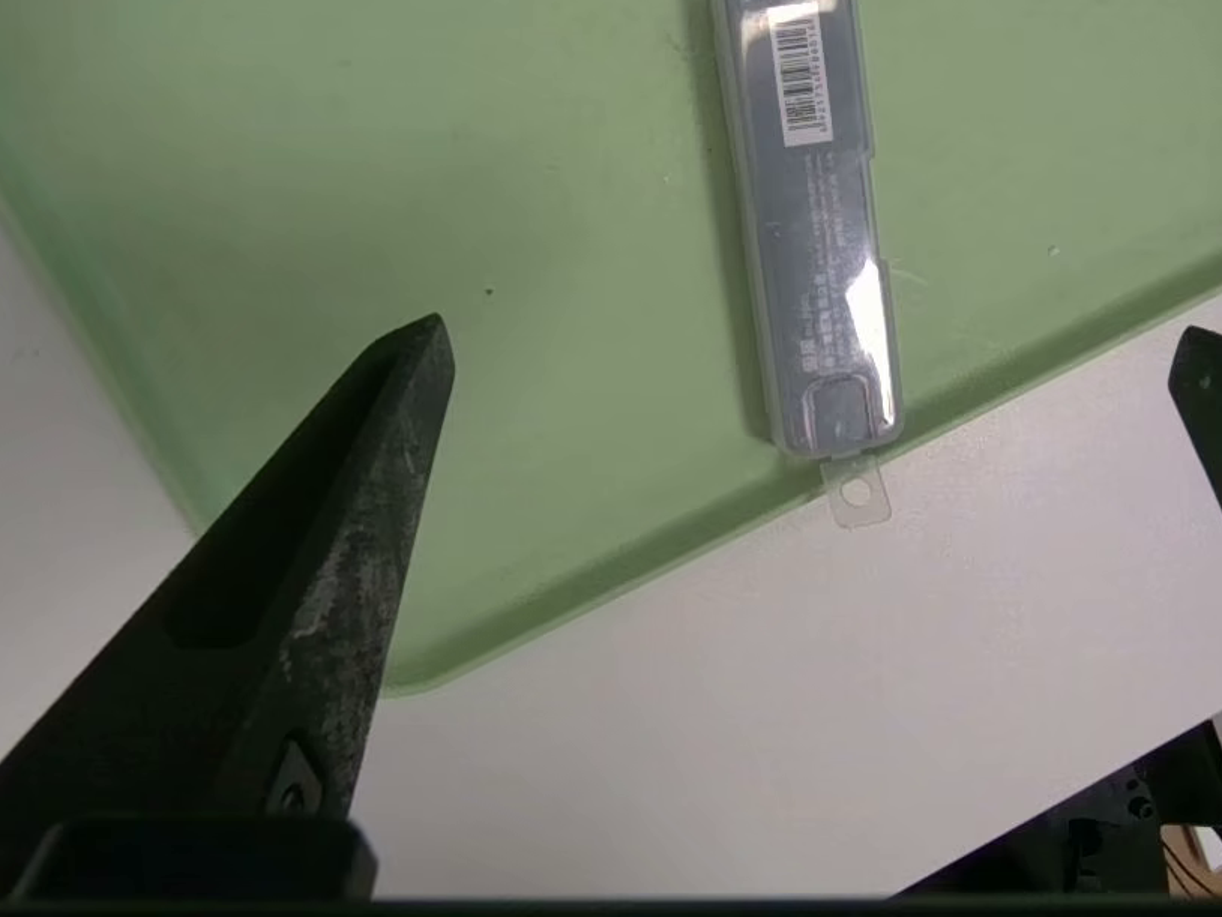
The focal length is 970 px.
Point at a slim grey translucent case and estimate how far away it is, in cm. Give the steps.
Location: (785, 14)
Edges: (745, 221), (870, 206)
Size in pixels = √((870 − 745)² + (221 − 206)²) = 126 px
True size ≈ 3.4 cm
Depth = focal length × true size ÷ size in pixels = 970 × 3.4 ÷ 126 = 26.2 cm
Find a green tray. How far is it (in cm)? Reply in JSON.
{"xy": [311, 63], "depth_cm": 23.4}
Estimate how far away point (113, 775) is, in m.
0.06
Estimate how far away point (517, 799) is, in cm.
28.0
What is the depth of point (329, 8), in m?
0.23
